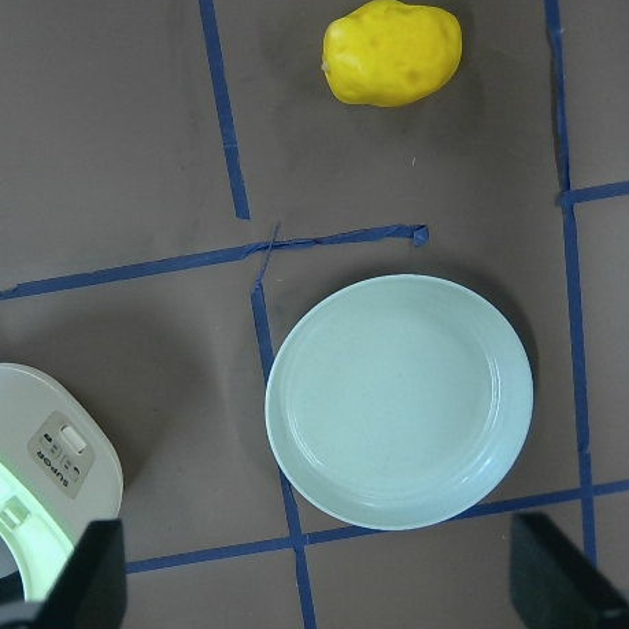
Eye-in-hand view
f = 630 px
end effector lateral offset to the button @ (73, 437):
left: 13.9 centimetres
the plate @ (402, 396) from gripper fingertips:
33.0 centimetres
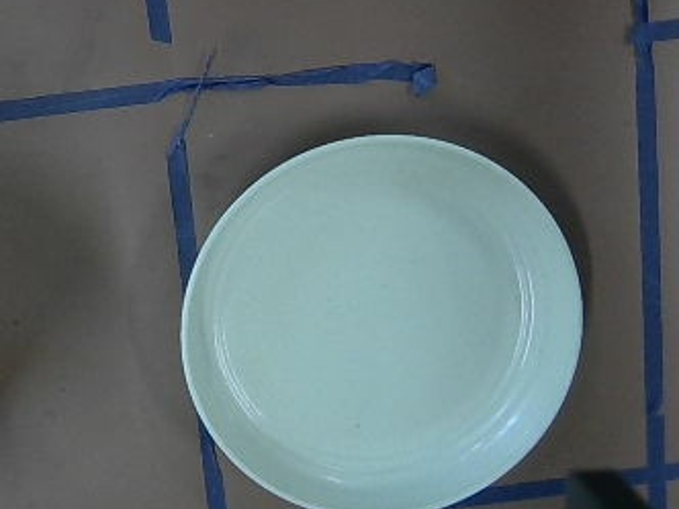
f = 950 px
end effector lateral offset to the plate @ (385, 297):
right: 7.9 centimetres
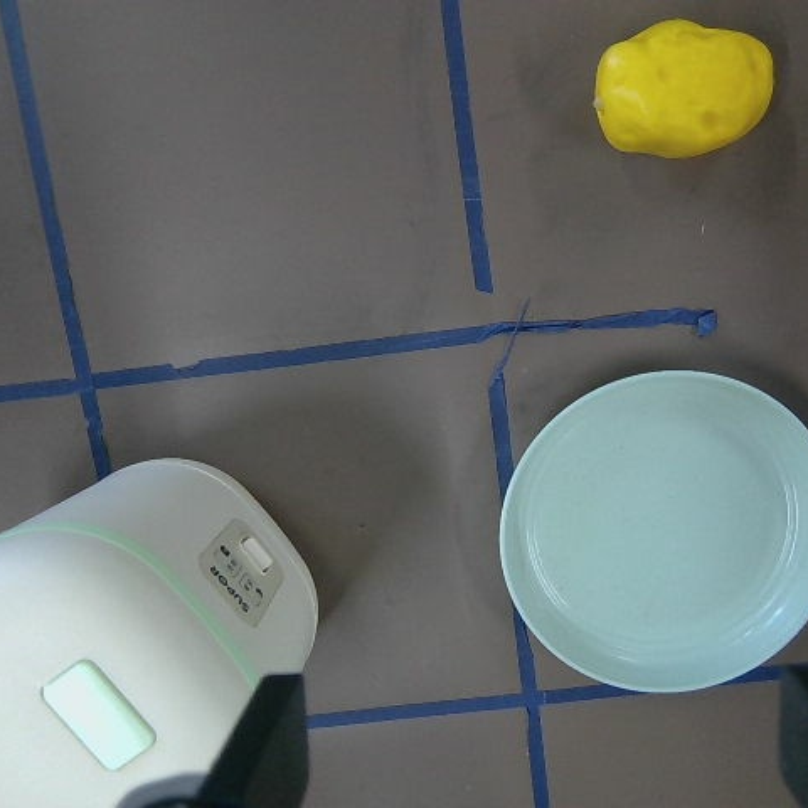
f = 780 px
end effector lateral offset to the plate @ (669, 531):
right: 10.0 centimetres
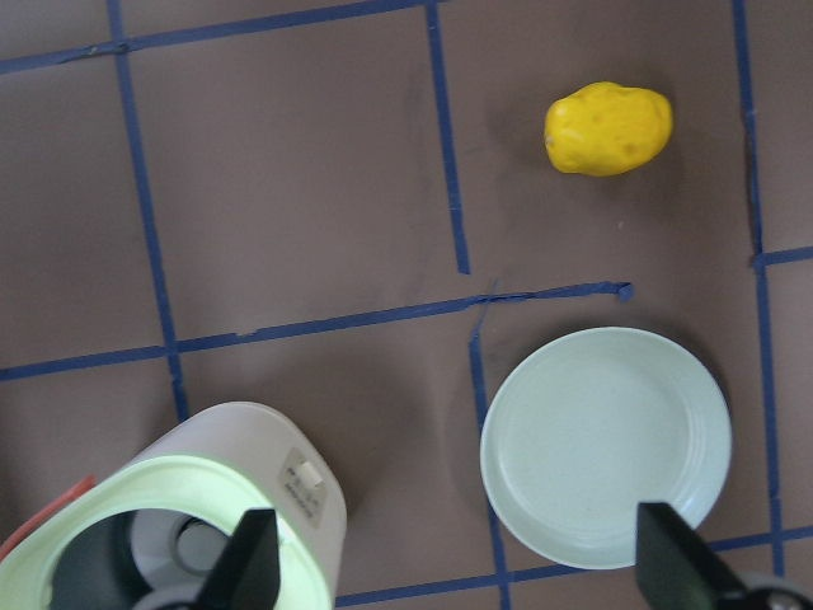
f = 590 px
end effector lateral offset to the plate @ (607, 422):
right: 14.7 centimetres
